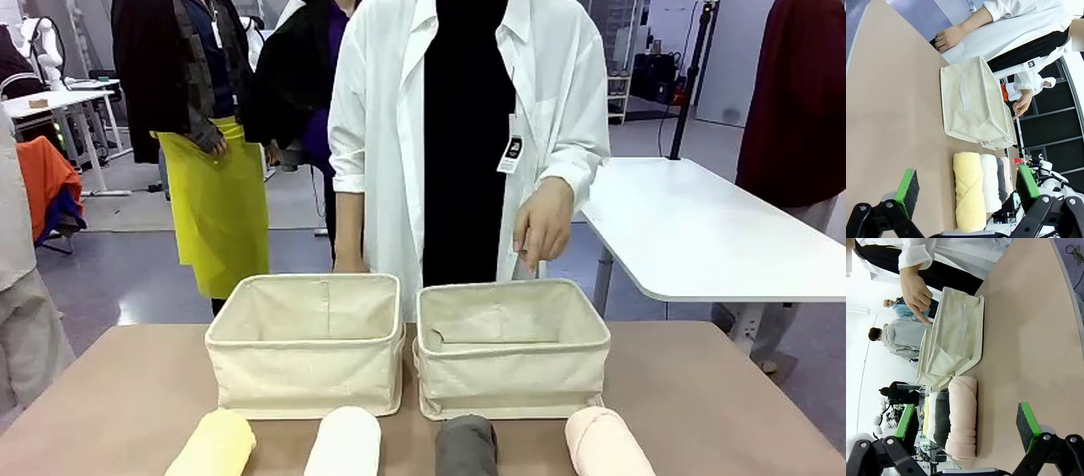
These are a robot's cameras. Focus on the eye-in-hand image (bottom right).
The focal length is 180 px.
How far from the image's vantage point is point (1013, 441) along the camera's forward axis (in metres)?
0.292

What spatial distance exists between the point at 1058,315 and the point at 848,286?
4.918 m

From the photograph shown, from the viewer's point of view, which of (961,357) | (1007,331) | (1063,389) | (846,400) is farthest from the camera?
(846,400)

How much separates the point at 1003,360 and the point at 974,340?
0.146 meters

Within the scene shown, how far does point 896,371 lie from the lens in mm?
4500

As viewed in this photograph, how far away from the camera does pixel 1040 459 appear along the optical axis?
2.85 inches

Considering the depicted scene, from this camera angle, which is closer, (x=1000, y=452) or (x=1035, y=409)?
(x=1035, y=409)

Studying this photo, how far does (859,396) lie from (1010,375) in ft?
15.205

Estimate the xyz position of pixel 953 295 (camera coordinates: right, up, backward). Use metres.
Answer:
(-0.034, 0.184, -0.520)

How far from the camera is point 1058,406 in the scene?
21.3cm

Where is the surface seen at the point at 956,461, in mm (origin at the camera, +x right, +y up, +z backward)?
(-31, -368, -558)

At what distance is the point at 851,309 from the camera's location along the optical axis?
14.205ft

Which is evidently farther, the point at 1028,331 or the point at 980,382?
the point at 980,382

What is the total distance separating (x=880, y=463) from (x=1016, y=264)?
0.447m

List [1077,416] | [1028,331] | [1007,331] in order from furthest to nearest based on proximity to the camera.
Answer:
[1007,331]
[1028,331]
[1077,416]

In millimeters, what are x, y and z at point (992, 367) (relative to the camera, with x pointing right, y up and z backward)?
(65, -26, -429)

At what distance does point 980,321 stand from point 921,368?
0.352 m

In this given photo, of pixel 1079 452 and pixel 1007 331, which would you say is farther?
pixel 1007 331

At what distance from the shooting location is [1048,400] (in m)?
0.235

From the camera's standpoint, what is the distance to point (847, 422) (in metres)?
3.580

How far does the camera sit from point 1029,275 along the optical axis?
0.326 metres

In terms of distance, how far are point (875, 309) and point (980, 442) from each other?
16.698 feet

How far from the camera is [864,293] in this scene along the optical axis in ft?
12.937
